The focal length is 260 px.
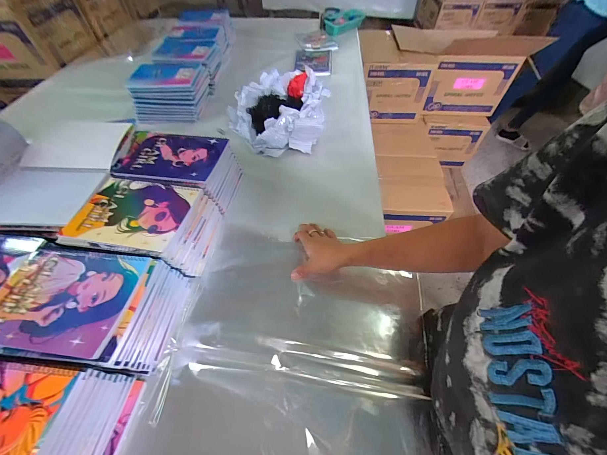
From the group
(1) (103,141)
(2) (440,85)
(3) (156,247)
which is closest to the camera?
(3) (156,247)

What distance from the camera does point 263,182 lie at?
0.695 meters

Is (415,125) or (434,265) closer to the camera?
(434,265)

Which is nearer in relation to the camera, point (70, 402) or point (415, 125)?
point (70, 402)

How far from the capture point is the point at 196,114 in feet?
2.705

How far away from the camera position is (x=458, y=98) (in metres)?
1.326

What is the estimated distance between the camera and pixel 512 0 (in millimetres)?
1760

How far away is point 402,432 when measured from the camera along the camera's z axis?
0.352 metres

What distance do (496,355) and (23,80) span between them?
1771 millimetres

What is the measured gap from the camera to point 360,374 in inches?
15.76

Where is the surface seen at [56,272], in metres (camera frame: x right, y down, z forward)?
(-0.376, 0.069, 0.400)

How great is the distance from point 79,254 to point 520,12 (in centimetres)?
275.8

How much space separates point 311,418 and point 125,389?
0.275 meters

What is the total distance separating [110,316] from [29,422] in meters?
0.121

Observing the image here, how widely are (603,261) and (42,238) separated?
0.680m

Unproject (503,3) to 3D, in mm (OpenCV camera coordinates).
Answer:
(1348, -1508, 1772)

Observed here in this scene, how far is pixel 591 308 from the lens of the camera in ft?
0.536

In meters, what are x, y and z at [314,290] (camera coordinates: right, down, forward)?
(0.022, 0.119, 0.498)

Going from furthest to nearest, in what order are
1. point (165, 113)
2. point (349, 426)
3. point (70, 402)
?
point (165, 113), point (349, 426), point (70, 402)

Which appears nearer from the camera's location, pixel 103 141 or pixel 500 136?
pixel 103 141

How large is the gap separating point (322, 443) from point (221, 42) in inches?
52.44

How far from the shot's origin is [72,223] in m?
0.456

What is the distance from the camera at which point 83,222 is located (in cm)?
45.8
